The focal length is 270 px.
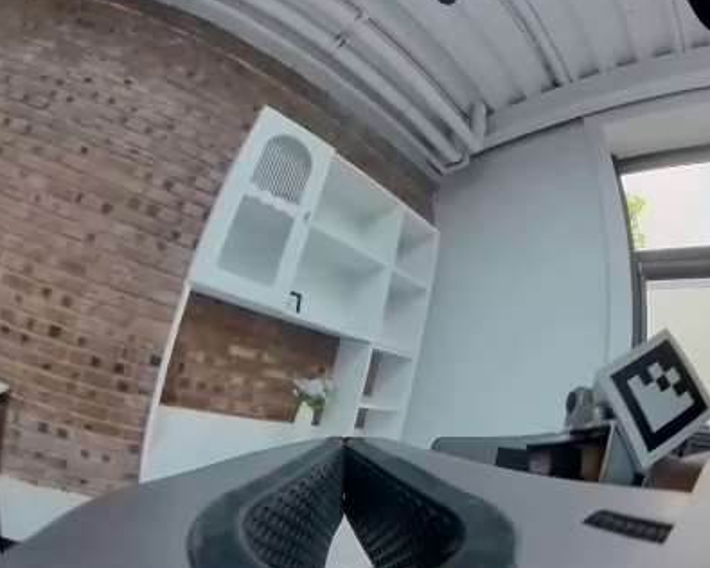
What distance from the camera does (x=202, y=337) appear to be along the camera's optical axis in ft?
3.033

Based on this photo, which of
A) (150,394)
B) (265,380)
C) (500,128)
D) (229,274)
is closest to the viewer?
(229,274)

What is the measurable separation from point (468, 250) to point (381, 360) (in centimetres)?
86.0

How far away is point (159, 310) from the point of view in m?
0.841

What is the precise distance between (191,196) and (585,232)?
1.772 m

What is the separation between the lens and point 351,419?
0.975 m

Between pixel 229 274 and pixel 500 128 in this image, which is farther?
pixel 500 128

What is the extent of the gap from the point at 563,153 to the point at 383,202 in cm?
114.9

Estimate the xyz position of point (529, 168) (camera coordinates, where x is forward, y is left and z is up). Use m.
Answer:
(1.447, -1.057, 0.714)

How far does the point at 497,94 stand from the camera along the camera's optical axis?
4.865 feet

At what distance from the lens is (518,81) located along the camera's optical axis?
1.348 meters

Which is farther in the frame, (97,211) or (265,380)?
(265,380)

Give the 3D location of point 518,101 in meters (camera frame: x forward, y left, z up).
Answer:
(1.485, -1.084, 1.219)

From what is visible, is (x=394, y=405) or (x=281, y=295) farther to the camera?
(x=394, y=405)

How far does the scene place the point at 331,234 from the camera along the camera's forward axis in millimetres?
971

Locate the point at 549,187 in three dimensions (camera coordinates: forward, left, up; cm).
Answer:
(132.0, -108.8, 55.1)

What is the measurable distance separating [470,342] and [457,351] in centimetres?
8.9

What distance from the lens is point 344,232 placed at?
1298mm

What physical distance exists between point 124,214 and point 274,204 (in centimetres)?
56.8

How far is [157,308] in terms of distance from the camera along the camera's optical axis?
2.748 ft

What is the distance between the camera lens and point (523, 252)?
52.64 inches

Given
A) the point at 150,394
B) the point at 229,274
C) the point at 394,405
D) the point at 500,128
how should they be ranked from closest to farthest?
the point at 229,274 < the point at 150,394 < the point at 394,405 < the point at 500,128

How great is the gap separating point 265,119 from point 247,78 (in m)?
0.574
